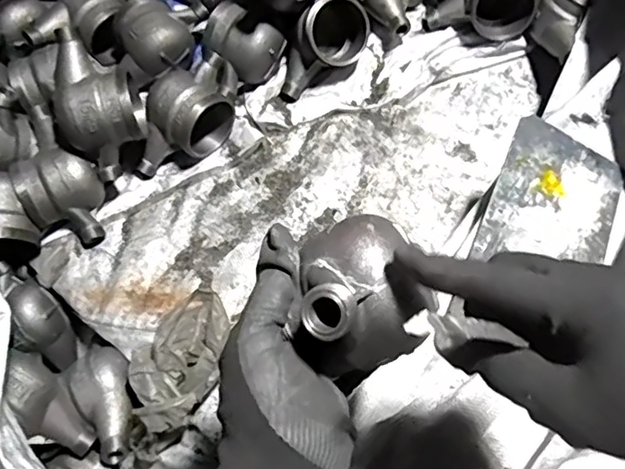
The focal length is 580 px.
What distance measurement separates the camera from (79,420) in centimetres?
58.8

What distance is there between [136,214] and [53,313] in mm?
146

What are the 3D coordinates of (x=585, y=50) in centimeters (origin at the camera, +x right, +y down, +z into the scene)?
(30.6, -20.6, 64.5)

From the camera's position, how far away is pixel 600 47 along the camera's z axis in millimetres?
653

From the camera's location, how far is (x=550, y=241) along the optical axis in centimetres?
50.9

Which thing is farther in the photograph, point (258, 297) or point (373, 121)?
point (373, 121)

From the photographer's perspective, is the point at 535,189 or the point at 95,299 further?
the point at 95,299

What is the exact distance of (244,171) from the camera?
2.290ft

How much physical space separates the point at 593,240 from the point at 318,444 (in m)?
0.369

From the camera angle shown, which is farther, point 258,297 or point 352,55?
point 352,55

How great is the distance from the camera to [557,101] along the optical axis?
660 millimetres

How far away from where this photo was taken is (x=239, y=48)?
27.11 inches

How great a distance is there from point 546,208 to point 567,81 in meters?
0.211

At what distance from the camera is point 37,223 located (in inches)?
25.25

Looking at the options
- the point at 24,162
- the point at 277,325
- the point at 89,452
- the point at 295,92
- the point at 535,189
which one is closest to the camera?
the point at 277,325

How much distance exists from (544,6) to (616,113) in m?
0.196

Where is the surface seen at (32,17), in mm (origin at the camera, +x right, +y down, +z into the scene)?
(-348, -270, 727)

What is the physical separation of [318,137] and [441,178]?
157 mm

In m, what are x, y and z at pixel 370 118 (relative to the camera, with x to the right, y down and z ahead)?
(0.073, -0.146, 0.725)

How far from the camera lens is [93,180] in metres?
0.648

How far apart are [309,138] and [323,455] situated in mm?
491

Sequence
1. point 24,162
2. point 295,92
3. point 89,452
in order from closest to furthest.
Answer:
point 89,452 < point 24,162 < point 295,92

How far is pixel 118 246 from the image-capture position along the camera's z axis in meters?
0.675
